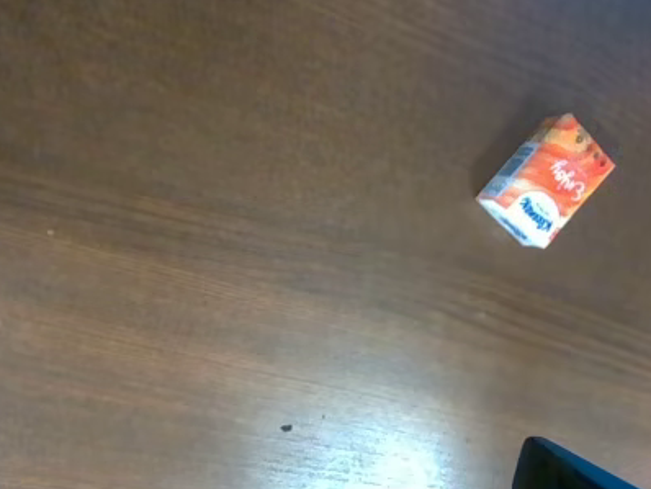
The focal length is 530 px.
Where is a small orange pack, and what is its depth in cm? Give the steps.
Pixel: (548, 177)
Edge pixels: (505, 226), (589, 136)
Span in the image = sqrt((589 - 505)^2 + (226 - 136)^2) = 123 px
True span: about 8.0 cm
Depth = focal length * true span / span in the image = 530 * 8.0 / 123 = 34.5 cm
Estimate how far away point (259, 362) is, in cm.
36.2
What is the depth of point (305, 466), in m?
0.39
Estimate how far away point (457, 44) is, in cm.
34.7
